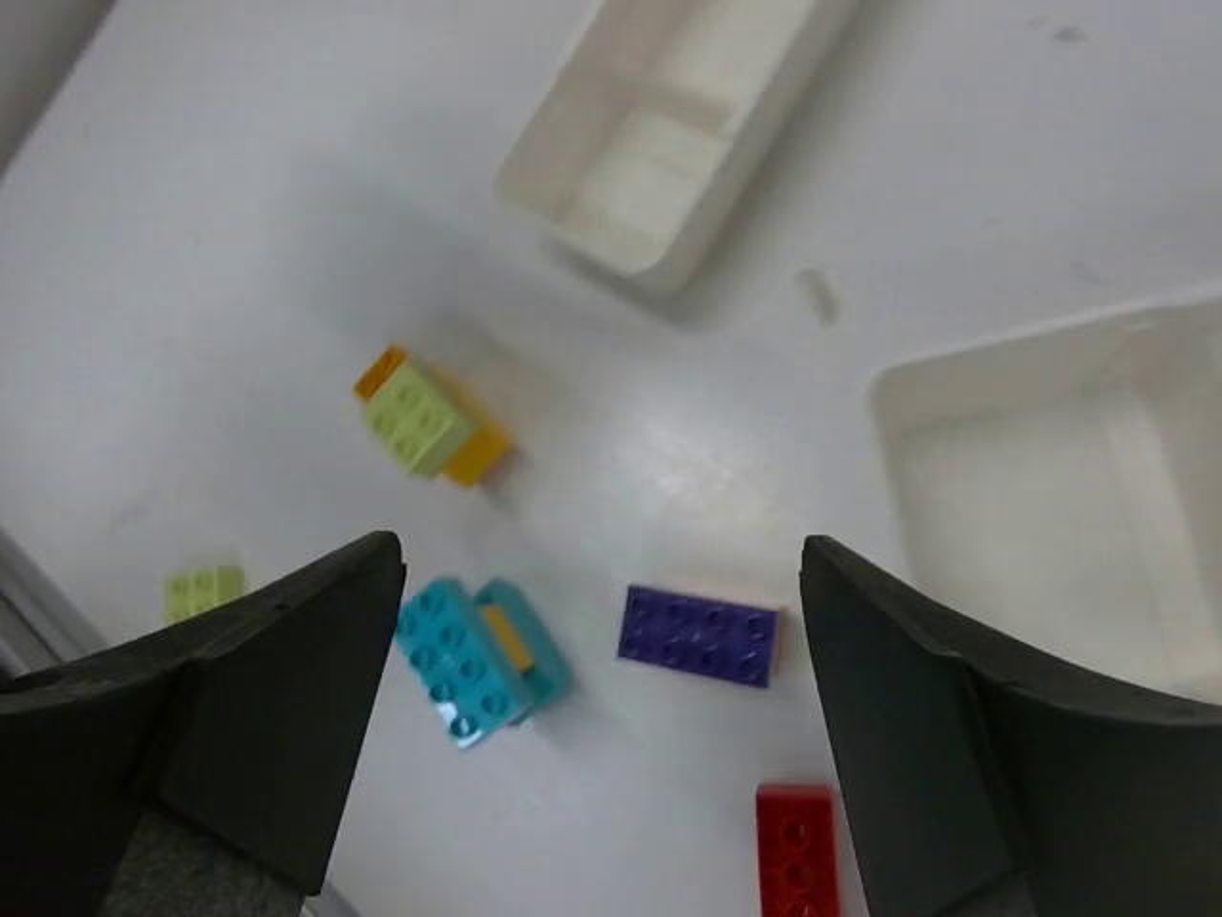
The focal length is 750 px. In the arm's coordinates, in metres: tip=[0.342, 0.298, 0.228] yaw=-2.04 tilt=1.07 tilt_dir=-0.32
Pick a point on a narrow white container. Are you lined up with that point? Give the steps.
Narrow white container: at (673, 96)
Where the gripper would land if lowered vertically: (739, 575)
Error right in the picture ≈ -0.028 m
Error up in the picture ≈ 0.247 m
Picture right, in the arm's axes = (cos(yaw), sin(yaw)) = (cos(-2.04), sin(-2.04)) = (-0.452, -0.892)
Picture up, in the arm's axes = (-sin(yaw), cos(yaw)) = (0.892, -0.452)
Move = error right * picture right + error up * picture up = -0.028 * (-0.452, -0.892) + 0.247 * (0.892, -0.452) = (0.233, -0.087) m
Target = tip + move = (0.342, 0.298) + (0.233, -0.087) = (0.575, 0.211) m
Distance to move = sqrt(0.233^2 + (-0.087)^2) = 0.249 m
Lined up (within 0.02 m)? 0.249 >= 0.02, so no
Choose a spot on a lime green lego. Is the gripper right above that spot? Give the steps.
Lime green lego: at (413, 419)
Where the gripper would land if lowered vertically: (739, 575)
Error right in the picture ≈ -0.129 m
Error up in the picture ≈ 0.065 m
Picture right, in the arm's axes = (cos(yaw), sin(yaw)) = (cos(-2.04), sin(-2.04)) = (-0.452, -0.892)
Picture up, in the arm's axes = (-sin(yaw), cos(yaw)) = (0.892, -0.452)
Move = error right * picture right + error up * picture up = -0.129 * (-0.452, -0.892) + 0.065 * (0.892, -0.452) = (0.116, 0.086) m
Target = tip + move = (0.342, 0.298) + (0.116, 0.086) = (0.458, 0.384) m
Distance to move = sqrt(0.116^2 + 0.086^2) = 0.144 m
Lined up (within 0.02 m)? 0.144 >= 0.02, so no
